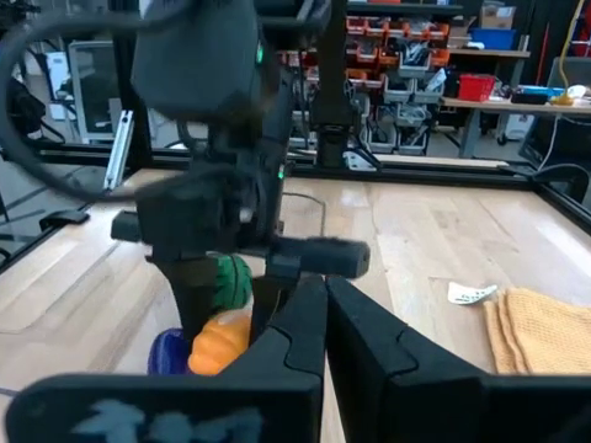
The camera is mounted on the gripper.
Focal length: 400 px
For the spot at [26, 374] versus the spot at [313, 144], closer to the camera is the spot at [26, 374].
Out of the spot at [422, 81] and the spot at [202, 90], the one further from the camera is the spot at [422, 81].
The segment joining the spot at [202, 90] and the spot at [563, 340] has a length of thirty-five centimetres.
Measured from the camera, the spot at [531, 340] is thirty-four centimetres away.
